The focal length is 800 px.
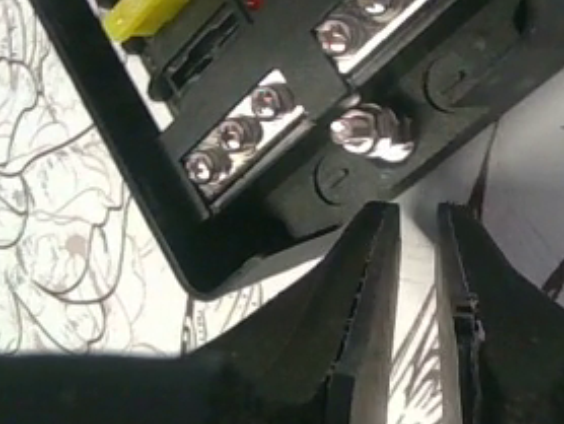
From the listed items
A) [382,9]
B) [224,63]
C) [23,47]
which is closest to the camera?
[382,9]

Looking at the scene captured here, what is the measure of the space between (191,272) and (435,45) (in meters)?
0.060

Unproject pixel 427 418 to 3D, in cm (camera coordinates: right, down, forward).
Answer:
(3.0, 4.2, 16.5)

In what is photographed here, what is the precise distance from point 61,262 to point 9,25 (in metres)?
0.066

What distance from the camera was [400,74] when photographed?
132mm

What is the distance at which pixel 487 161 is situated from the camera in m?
0.146

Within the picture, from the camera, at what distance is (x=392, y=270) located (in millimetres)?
140

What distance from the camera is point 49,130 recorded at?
8.89 inches

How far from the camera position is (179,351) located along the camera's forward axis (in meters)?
0.207

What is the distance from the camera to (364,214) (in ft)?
0.435

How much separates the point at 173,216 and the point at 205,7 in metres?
0.039

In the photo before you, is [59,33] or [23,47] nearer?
[59,33]

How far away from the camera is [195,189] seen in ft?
0.517

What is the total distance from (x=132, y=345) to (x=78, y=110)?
0.062m

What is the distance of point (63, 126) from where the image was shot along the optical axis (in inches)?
8.72

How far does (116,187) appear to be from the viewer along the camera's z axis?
212mm

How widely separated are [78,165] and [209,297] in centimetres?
8.6

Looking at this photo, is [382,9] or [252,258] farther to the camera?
[252,258]

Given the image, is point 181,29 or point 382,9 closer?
point 382,9

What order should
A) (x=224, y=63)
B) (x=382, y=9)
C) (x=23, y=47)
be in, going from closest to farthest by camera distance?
(x=382, y=9) < (x=224, y=63) < (x=23, y=47)

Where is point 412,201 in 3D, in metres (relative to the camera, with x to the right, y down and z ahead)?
(0.026, -0.002, 0.158)

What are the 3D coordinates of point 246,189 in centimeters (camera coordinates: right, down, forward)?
(-0.6, -0.4, 15.3)

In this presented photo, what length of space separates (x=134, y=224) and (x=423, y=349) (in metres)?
0.084
